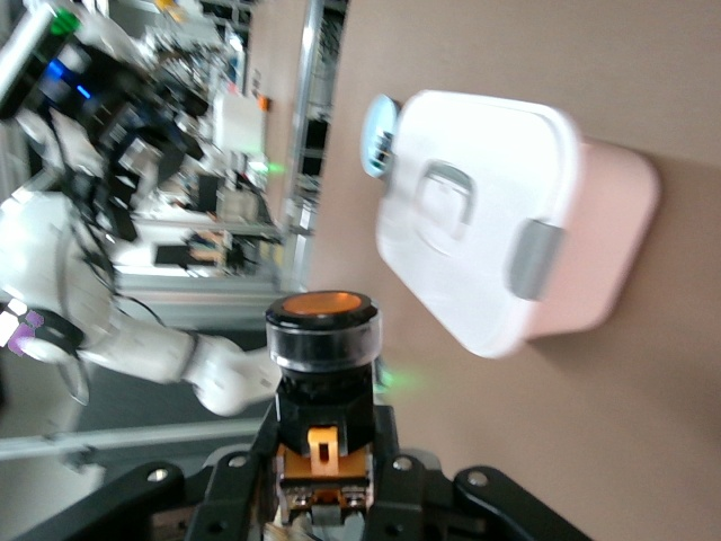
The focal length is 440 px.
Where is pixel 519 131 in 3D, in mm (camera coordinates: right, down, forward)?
(135, -121, 374)

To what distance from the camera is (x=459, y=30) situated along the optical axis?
75.0 centimetres

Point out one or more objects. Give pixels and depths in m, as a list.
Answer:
- switch [323, 344]: 0.123 m

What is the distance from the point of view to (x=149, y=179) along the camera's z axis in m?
0.474

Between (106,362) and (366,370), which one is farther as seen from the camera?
(106,362)

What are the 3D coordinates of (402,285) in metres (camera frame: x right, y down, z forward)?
(0.082, 0.028, 0.909)

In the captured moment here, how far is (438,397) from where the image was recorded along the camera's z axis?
30.13 inches

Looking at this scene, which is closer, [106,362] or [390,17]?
[106,362]

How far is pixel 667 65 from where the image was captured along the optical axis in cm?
41.0

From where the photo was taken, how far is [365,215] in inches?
44.33

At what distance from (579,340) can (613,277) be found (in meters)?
0.095

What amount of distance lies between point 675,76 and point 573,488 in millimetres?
440

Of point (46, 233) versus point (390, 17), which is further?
point (390, 17)

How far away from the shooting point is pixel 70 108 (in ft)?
1.397

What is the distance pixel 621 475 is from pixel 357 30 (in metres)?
1.235

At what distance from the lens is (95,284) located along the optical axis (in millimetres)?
621

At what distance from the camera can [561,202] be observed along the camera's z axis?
0.339 metres

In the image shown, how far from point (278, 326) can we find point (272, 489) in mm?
48
